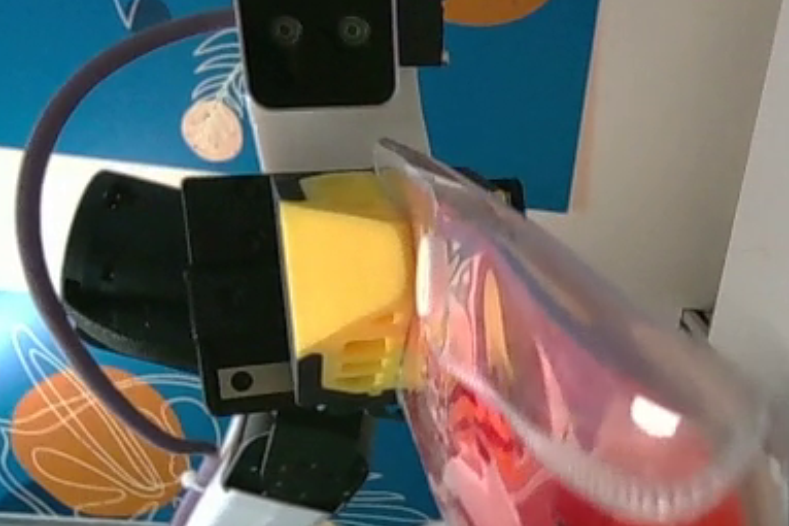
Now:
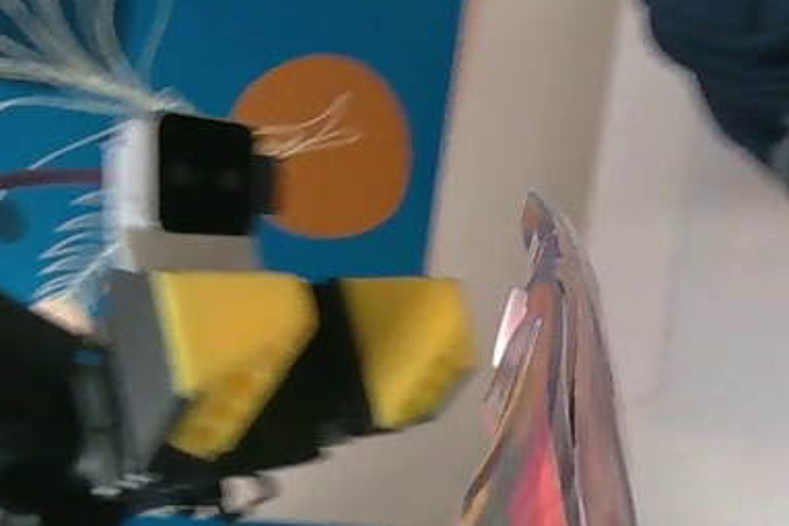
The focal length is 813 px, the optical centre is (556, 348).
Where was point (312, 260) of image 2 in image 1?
[466, 51]
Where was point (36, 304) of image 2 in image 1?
[194, 105]
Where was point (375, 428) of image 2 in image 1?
moved
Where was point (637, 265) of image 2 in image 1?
out of view
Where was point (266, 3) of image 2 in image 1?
out of view
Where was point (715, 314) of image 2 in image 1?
out of view
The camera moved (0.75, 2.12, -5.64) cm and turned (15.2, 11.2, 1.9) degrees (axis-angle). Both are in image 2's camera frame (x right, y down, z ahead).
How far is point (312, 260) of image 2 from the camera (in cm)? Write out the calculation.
Match in image 1: (466, 51)
Lens distortion: small
Without the rotation = (466, 51) rotated by (-15.2, -11.2, -1.9) degrees = (303, 278)
Parallax in y = 278 - 260 = 18 px
Pixels from centre = 278 - 348 = -70 px
Depth = (focal length * move down - pixels from centre * move ahead) / parallax = (813 * 2.12 - (-70) * (-5.64)) / 18 = (1723.56 - 394.8) / 18 = 1328.76 / 18 = 73.8 cm
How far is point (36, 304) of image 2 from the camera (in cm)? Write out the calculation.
Match in image 1: (194, 105)
Lens distortion: small
Without the rotation = (194, 105) rotated by (-15.2, -11.2, -1.9) degrees = (-1, 329)
Parallax in x = -1 - 36 = -37 px
Pixels from centre = -1 - 556 = -557 px
Depth = (focal length * move right - pixels from centre * move ahead) / parallax = (813 * 0.75 - (-557) * (-5.64)) / (-37) = (609.75 - 3141.48) / (-37) = -2531.73 / (-37) = 68.4 cm
